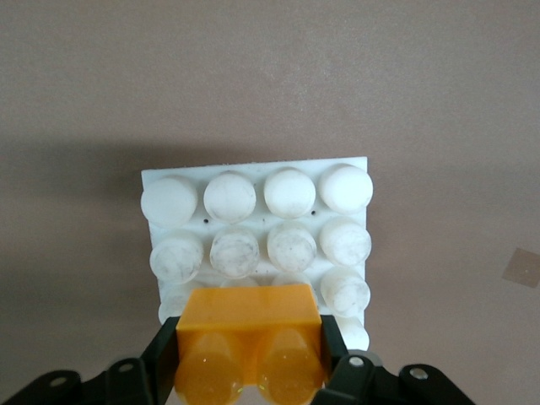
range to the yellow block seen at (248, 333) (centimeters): 14
